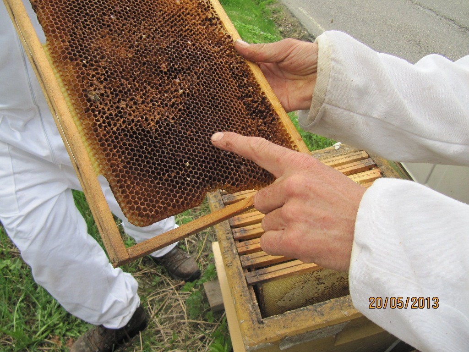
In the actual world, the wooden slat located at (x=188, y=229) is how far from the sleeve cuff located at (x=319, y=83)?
27.7cm

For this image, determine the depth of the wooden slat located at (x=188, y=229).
52.3cm

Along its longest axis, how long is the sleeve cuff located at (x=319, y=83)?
13.5cm

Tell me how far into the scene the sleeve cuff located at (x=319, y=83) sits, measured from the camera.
61.6cm

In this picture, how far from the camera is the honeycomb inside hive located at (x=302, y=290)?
74.2cm

